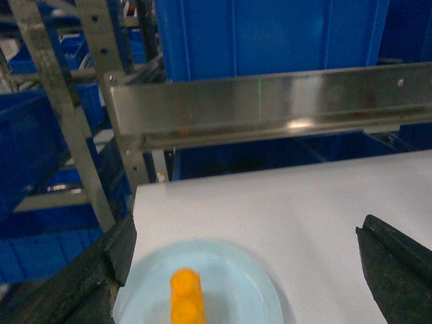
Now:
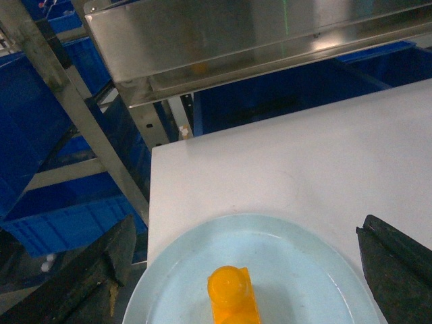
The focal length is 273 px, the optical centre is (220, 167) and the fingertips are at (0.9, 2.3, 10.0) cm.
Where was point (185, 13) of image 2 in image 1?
[181, 95]
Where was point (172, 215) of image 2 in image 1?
[147, 239]
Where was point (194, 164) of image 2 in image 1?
[169, 202]
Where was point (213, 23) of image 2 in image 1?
[202, 103]
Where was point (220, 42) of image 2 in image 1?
[205, 116]
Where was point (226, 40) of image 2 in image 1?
[211, 115]
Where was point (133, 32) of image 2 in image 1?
[141, 103]
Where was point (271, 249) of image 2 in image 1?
[219, 267]
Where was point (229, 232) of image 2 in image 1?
[190, 254]
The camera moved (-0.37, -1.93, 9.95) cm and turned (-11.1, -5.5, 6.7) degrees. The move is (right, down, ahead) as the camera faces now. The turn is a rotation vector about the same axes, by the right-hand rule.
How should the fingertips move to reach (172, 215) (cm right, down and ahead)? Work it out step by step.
Match in image 1: (147, 239)
Lens distortion: small
Without the rotation = (147, 239) rotated by (11.1, 5.5, -6.7) degrees = (182, 190)
Shift in y = 190 - 215 = -25 px
Pixels from centre = 190 - 167 = 23 px
Depth = (focal length × move down - pixels from centre × move ahead) / shift = (273 × (-1.93) - 23 × 9.95) / (-25) = (-526.89 - 228.85) / (-25) = -755.74 / (-25) = 30.2 cm
Right of the camera = (x - centre x) × depth / focal length = (172 - 220) × 30.2 / 273 = -5.3 cm
Down from the camera = (y - centre y) × depth / focal length = (215 - 167) × 30.2 / 273 = 5.3 cm
Offset = (right, down, depth) - fingertips = (-5.3, 5.3, 30.2) - (0.9, 2.3, 10.0) = (-6.2, 3.0, 20.2) cm
Would closing now pinch that exact spot? no
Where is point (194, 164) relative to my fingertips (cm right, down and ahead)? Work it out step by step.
Match in image 1: (169, 202)
Lens distortion: small
Without the rotation = (169, 202) rotated by (11.1, 5.5, -6.7) degrees = (197, 153)
Shift in y = 153 - 164 = -11 px
Pixels from centre = 153 - 167 = -14 px
Depth = (focal length × move down - pixels from centre × move ahead) / shift = (273 × (-1.93) - (-14) × 9.95) / (-11) = (-526.89 - (-139.3)) / (-11) = -387.59 / (-11) = 35.2 cm
Right of the camera = (x - centre x) × depth / focal length = (194 - 220) × 35.2 / 273 = -3.4 cm
Down from the camera = (y - centre y) × depth / focal length = (164 - 167) × 35.2 / 273 = -0.4 cm
Offset = (right, down, depth) - fingertips = (-3.4, -0.4, 35.2) - (0.9, 2.3, 10.0) = (-4.3, -2.7, 25.2) cm
Would closing now pinch that exact spot? no
